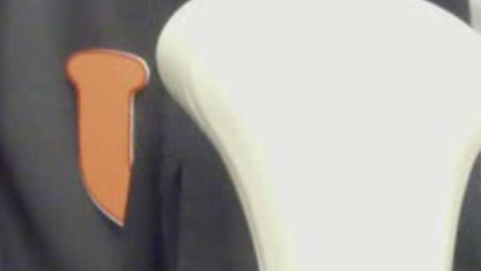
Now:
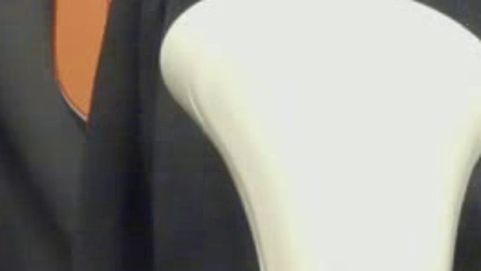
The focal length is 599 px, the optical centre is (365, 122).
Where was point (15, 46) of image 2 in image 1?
[41, 147]
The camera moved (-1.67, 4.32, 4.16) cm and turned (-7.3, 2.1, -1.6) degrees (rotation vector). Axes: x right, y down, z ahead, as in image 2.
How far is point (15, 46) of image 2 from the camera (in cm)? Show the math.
Same point in image 1: (41, 147)
Lens distortion: too large to triangulate
Estimated depth ≈ 72.7 cm
